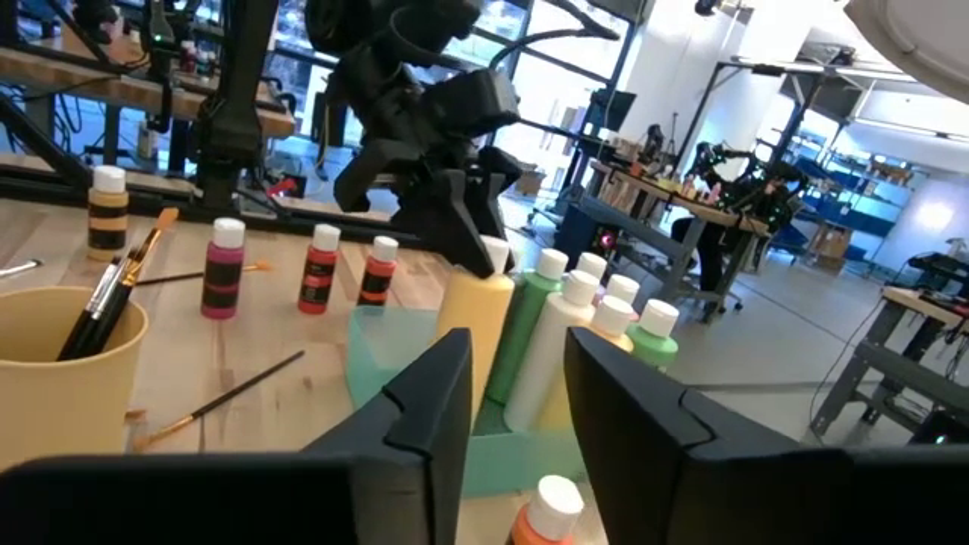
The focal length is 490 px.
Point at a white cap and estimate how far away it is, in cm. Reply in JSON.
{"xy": [556, 504], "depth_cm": 26.1}
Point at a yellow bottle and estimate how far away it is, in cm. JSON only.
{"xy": [476, 302], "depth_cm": 34.9}
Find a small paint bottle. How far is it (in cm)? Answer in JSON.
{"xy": [227, 252], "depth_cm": 47.0}
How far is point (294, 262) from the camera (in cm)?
66.4
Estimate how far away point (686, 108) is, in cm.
502.3
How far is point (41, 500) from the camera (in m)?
0.033
